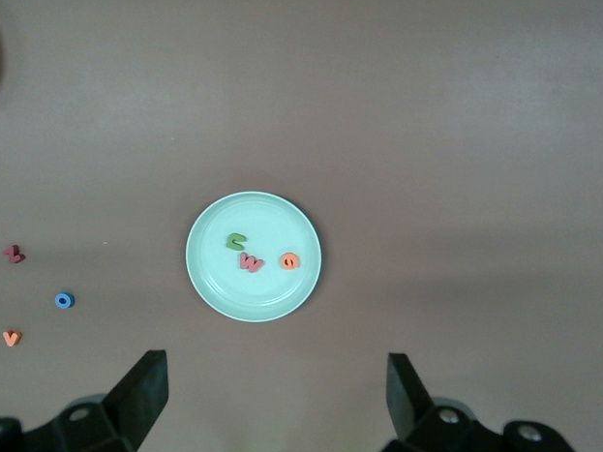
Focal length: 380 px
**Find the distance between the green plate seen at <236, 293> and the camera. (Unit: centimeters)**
57.9 centimeters.

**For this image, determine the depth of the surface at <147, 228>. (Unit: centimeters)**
Estimated at 57.2 centimeters.

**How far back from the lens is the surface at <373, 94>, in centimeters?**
Roughly 52.4 centimeters.

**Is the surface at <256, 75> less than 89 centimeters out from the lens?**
yes

